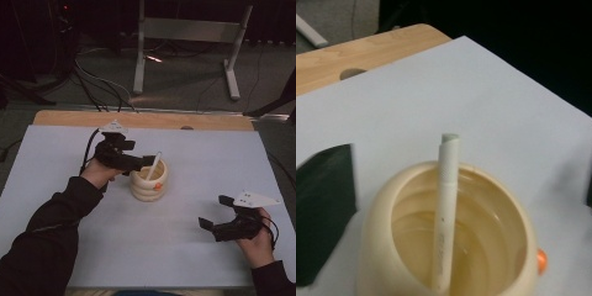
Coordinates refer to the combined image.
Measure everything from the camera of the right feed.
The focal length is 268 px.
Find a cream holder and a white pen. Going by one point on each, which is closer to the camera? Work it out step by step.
Cream holder: pixel (491, 237), depth: about 18.4 cm
White pen: pixel (445, 209), depth: about 15.3 cm
Depths: 15.3 < 18.4
Closer to the camera: white pen
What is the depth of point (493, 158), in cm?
32.9
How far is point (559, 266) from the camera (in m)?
0.257
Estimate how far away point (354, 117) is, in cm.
30.8
